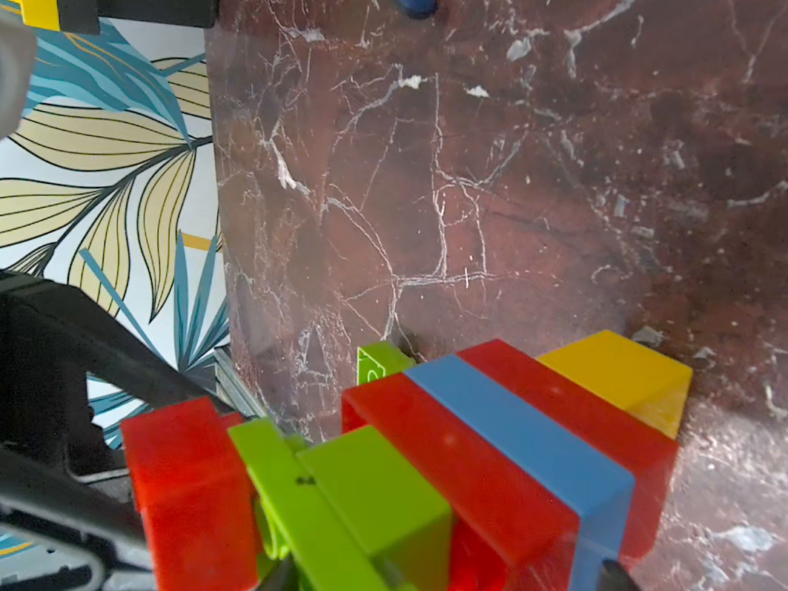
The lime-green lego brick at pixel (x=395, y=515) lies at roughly 4 inches from the camera.
